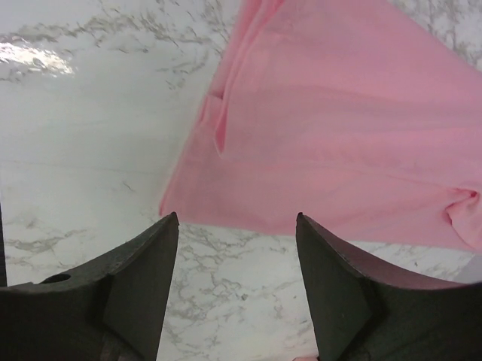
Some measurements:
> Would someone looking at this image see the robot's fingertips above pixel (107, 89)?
no
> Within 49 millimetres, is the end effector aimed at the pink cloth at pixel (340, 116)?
no
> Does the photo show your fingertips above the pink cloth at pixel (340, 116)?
no
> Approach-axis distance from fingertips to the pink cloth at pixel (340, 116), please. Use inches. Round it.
5 inches
